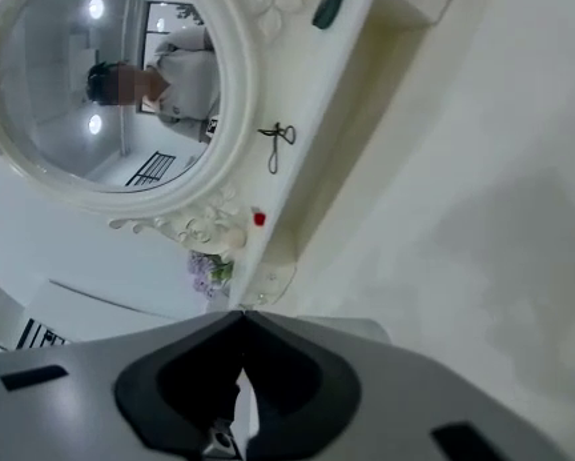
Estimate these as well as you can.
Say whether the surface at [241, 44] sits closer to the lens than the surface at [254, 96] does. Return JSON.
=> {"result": true}
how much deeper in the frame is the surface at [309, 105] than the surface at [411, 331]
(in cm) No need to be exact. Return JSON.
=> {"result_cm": 3}
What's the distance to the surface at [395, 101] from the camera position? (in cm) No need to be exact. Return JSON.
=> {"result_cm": 19}
